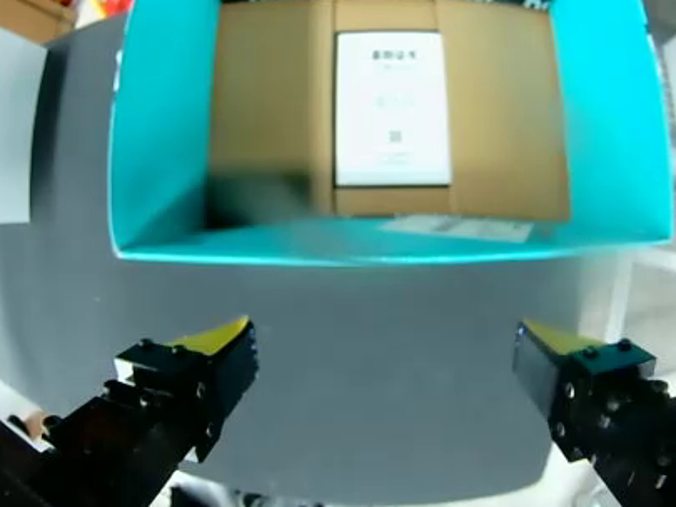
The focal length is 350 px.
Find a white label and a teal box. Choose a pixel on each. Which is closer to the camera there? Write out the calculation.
White label: at (391, 109), depth: about 34.5 cm
Teal box: at (162, 109), depth: about 24.9 cm
Depths: 24.9 < 34.5
Closer to the camera: teal box
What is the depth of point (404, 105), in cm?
34.5
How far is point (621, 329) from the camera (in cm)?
35.0
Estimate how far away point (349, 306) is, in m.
0.347
